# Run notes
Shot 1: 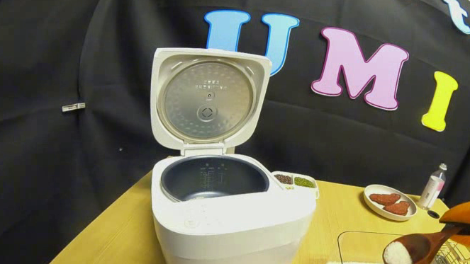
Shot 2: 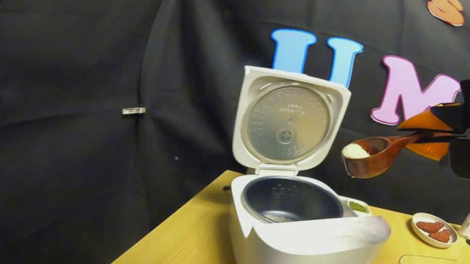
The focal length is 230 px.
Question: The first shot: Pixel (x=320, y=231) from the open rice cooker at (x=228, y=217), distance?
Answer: 34.8 centimeters

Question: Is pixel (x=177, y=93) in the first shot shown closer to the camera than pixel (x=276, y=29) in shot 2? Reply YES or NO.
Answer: YES

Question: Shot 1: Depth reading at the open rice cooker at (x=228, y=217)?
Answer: 25.3 centimeters

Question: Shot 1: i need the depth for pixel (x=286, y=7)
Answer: 69.8 centimeters

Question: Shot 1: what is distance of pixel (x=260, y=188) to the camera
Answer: 42.3 centimeters

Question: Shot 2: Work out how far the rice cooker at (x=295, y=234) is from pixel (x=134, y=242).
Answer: 95.9 centimeters

